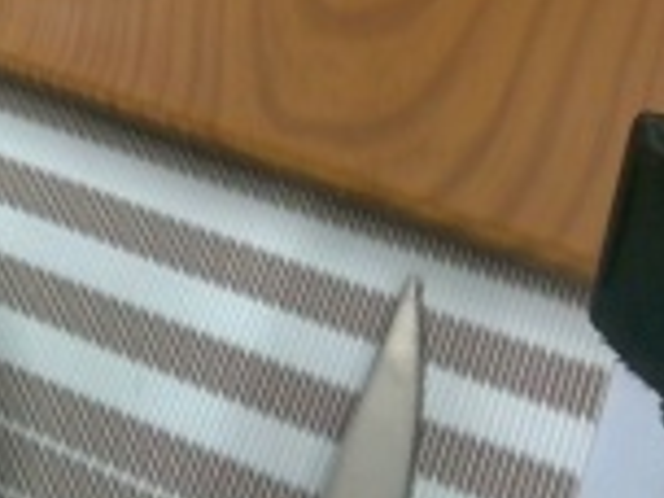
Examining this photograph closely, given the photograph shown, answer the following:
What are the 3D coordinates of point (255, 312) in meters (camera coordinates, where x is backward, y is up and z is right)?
(-0.210, -0.014, -0.017)

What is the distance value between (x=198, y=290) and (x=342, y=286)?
1.23 inches

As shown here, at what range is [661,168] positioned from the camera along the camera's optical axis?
0.09 meters

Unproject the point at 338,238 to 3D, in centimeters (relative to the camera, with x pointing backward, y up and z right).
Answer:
(-21.7, 0.3, 0.0)

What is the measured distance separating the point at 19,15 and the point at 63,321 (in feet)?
0.27

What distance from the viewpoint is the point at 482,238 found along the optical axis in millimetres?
213

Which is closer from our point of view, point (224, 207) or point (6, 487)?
point (6, 487)

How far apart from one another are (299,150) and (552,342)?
0.219 ft

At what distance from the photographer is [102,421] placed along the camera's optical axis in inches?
7.88

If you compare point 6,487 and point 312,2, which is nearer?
point 6,487

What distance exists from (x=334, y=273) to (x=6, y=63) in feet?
0.30

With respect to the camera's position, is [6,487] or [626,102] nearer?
[6,487]

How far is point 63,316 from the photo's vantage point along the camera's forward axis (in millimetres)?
207

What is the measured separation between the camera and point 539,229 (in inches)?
8.59

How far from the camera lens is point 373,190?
8.45 inches

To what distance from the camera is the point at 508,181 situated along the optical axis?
0.22 meters

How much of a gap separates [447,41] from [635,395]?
88 millimetres

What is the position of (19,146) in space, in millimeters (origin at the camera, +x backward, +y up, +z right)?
(-220, 25, -75)

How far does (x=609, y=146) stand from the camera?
227 mm

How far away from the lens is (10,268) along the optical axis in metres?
0.21
